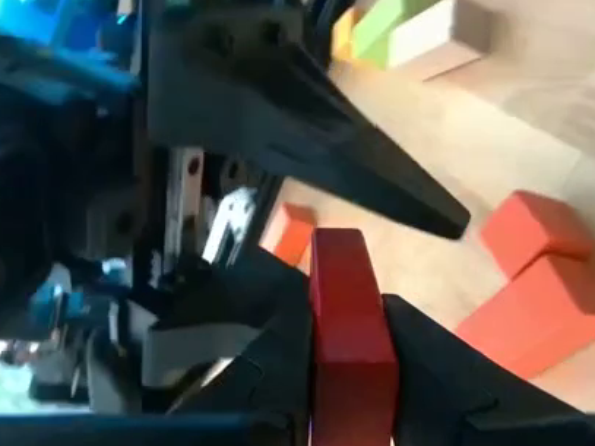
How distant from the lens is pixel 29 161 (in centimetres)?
12.2

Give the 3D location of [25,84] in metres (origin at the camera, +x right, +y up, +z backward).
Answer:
(-0.079, 0.040, -0.139)

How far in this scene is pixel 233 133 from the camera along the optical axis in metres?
0.114

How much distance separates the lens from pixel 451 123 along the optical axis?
0.972ft

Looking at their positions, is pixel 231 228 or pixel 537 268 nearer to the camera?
pixel 537 268

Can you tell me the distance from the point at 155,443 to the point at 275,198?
50.3 centimetres

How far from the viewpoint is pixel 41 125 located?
0.412ft

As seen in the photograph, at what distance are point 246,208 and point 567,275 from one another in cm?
39.8

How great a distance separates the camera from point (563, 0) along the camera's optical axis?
0.234m

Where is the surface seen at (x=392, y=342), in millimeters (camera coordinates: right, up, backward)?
(17, -21, -83)

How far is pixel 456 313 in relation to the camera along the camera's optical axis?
26.6cm

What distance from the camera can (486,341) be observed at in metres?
0.207

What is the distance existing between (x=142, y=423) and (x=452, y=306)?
25.7 cm

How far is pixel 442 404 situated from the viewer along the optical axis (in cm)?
6.5

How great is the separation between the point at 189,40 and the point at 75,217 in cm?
6.2

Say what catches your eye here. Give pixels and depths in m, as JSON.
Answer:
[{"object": "red bar", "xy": [348, 353], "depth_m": 0.083}]

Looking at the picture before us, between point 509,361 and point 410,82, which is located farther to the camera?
point 410,82

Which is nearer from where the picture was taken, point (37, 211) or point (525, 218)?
point (37, 211)
